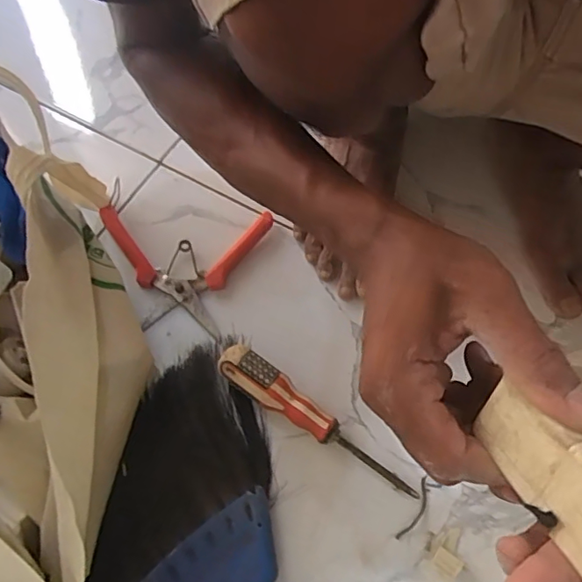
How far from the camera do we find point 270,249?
53.9 centimetres

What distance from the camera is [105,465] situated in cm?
39.5

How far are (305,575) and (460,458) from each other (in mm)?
246

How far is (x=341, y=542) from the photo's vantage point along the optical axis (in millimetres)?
422

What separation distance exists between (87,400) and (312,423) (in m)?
0.18

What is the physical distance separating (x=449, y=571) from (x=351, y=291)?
250 millimetres

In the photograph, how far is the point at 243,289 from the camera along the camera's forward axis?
519 mm

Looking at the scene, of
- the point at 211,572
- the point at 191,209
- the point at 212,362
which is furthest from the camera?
the point at 191,209

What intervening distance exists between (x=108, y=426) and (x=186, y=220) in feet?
0.74

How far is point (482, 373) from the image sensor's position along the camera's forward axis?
10.83 inches

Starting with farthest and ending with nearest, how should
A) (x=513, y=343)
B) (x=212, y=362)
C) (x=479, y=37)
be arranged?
(x=212, y=362) > (x=479, y=37) > (x=513, y=343)

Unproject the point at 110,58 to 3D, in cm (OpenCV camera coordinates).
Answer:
(-20.7, -26.5, 63.6)

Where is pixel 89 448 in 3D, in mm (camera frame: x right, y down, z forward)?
(-140, 110, 371)

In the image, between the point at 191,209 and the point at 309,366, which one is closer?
the point at 309,366

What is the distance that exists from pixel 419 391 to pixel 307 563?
0.26m

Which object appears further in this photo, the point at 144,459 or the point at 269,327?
the point at 269,327

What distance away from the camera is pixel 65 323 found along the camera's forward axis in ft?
1.22

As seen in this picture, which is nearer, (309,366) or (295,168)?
(295,168)

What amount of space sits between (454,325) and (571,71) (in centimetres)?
25.9

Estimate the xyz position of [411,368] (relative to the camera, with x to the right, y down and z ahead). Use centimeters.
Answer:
(5.1, 3.3, 22.7)

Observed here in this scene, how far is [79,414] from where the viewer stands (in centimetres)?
36.1

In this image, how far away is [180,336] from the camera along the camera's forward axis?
492mm

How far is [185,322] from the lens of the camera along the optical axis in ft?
1.64
